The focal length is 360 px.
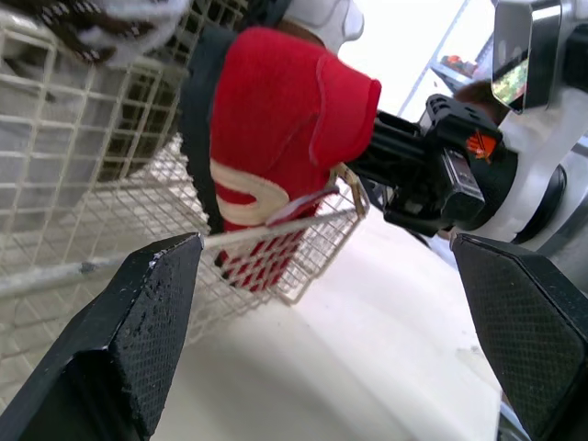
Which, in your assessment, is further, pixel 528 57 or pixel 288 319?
pixel 288 319

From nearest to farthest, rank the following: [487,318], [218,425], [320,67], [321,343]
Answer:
[487,318]
[320,67]
[218,425]
[321,343]

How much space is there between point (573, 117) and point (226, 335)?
225 millimetres

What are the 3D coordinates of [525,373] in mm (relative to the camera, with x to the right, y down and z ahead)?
(45, 30, 70)

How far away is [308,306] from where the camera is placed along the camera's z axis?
32.9cm

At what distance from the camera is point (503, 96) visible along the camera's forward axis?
6.25 inches

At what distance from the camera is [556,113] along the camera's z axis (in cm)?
14.1

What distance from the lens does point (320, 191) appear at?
0.513 ft

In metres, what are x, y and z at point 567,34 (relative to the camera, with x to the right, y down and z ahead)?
(0.097, -0.066, 0.129)

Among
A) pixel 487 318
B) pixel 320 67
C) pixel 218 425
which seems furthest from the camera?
pixel 218 425

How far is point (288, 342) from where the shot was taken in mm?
276

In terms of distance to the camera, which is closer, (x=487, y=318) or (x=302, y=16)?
(x=487, y=318)

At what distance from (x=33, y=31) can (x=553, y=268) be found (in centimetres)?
14.1

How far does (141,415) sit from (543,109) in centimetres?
16.9

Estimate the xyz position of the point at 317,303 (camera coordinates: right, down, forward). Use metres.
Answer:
(0.020, 0.079, 0.339)

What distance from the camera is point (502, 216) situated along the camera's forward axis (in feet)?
0.52

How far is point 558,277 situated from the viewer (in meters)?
0.07

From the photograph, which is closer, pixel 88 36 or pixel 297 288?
pixel 88 36

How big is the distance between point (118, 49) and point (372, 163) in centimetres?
10.7

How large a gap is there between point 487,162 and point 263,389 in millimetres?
182

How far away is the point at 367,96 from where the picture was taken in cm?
13.0

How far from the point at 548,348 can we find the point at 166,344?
73 mm

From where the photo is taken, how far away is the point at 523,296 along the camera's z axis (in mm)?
70
